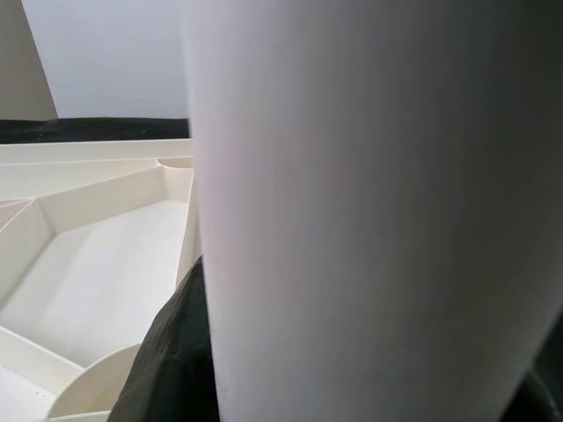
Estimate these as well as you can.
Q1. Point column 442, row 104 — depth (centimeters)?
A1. 4.0 cm

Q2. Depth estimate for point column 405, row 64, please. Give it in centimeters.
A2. 3.9 cm

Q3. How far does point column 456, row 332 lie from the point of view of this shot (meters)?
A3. 0.053 m

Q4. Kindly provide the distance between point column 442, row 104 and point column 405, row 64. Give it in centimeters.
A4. 0.6 cm

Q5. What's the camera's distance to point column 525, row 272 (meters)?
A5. 0.051 m

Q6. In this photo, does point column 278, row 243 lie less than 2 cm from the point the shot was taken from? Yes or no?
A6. no

